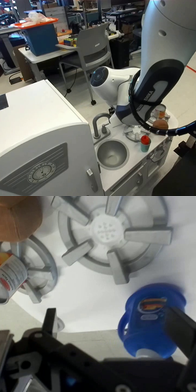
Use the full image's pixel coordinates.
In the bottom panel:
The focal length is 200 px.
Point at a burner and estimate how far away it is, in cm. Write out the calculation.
Position in the image: (107, 229)
Edge pixels: (62, 240), (171, 240)
Span in pixels = 171 − 62 = 109 px
Real span ≈ 13.5 cm
Distance = focal length × real span / span in pixels = 200 × 13.5 / 109 = 24.8 cm
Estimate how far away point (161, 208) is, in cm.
20.8
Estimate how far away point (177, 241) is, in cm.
22.8
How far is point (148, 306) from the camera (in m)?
0.244
